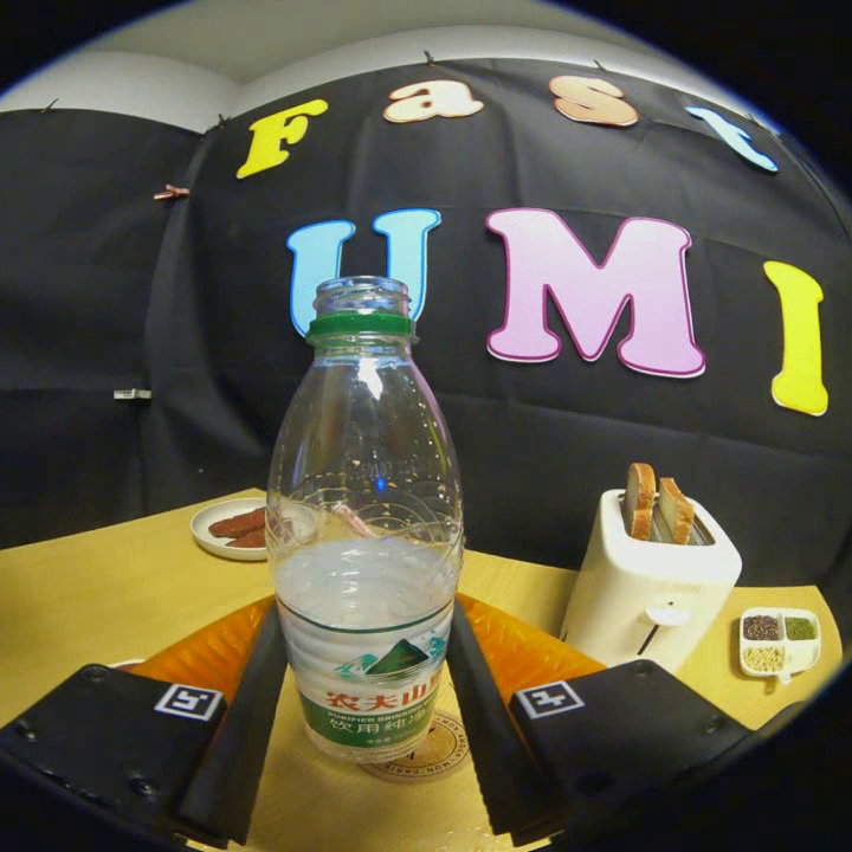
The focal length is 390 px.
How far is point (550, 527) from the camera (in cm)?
54.5
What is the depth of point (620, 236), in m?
0.424
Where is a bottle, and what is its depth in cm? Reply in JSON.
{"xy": [362, 495], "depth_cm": 9.6}
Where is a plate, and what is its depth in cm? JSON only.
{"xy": [246, 504], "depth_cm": 66.6}
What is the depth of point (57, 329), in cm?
71.9
